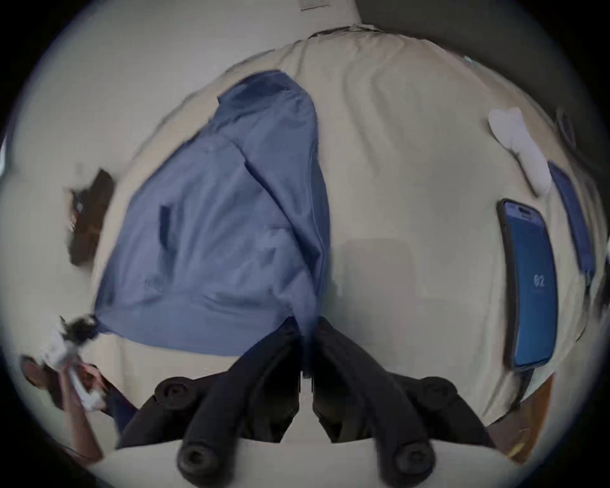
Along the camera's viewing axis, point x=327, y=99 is 0.212 meters out.
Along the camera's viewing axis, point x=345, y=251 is 0.141 meters out.
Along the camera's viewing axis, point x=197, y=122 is 0.382 meters out.
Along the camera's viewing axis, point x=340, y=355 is 0.067 meters out.
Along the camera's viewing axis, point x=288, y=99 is 0.221 meters out.
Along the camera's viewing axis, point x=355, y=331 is 0.127 meters out.
